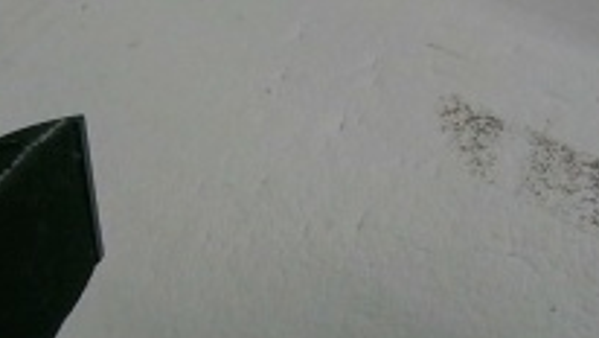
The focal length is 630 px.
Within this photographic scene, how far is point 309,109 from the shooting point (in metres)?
0.187

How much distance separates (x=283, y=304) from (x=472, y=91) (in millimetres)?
84

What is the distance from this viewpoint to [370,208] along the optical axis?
0.164 m

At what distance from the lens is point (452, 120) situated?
179 mm

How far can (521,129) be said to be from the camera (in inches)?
6.86

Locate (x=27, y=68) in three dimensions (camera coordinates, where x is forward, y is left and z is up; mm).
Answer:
(210, 89, 33)

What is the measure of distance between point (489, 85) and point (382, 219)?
0.186 ft

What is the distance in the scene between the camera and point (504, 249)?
15.3 cm

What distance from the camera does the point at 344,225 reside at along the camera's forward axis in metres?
0.162

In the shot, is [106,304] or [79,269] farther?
[106,304]

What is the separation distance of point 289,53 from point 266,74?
0.011 meters

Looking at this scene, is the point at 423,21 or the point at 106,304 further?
the point at 423,21

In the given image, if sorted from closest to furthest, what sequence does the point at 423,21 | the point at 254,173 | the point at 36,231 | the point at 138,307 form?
the point at 36,231 < the point at 138,307 < the point at 254,173 < the point at 423,21

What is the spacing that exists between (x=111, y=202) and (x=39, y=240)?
0.097 meters

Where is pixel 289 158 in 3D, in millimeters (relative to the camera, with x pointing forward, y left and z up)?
(177, 3, 3)

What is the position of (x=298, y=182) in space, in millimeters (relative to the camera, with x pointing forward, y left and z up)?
(172, 0, -3)

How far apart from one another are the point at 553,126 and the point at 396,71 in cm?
4.9

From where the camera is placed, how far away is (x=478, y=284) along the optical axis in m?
0.149

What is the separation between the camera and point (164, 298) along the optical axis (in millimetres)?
155

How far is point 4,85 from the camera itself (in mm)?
206

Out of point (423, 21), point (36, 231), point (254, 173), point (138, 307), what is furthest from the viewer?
point (423, 21)

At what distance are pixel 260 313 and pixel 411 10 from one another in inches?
4.52
